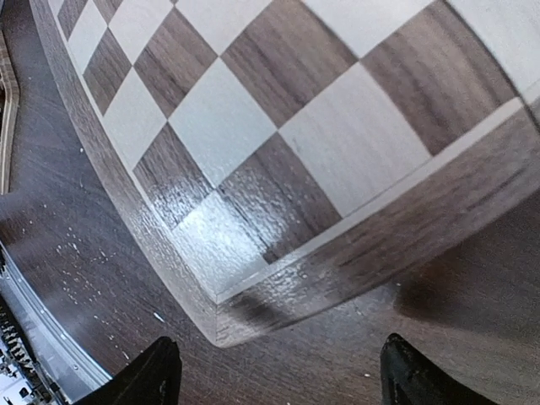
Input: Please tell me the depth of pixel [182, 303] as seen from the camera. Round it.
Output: approx. 11 cm
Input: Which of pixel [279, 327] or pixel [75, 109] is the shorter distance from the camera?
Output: pixel [279, 327]
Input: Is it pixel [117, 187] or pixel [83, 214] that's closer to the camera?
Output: pixel [117, 187]
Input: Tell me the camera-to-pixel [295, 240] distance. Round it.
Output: approx. 8 cm
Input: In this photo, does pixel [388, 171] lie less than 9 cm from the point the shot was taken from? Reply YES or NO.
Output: YES
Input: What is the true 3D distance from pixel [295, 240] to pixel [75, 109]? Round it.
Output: approx. 13 cm
